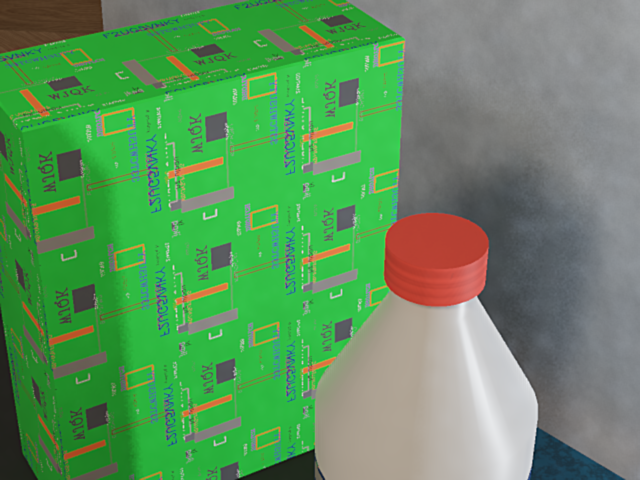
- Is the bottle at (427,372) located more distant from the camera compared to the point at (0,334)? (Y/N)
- N
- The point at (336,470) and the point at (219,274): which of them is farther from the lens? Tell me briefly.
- My answer is the point at (219,274).
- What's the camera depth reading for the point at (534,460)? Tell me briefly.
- 116.0 cm or so.
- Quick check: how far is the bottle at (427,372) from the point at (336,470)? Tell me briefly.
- Around 4.6 cm.
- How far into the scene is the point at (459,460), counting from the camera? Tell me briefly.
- About 38.7 cm.
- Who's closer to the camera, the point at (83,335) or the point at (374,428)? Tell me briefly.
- The closer one is the point at (374,428).
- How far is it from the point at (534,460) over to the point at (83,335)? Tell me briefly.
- Close to 73.3 cm.
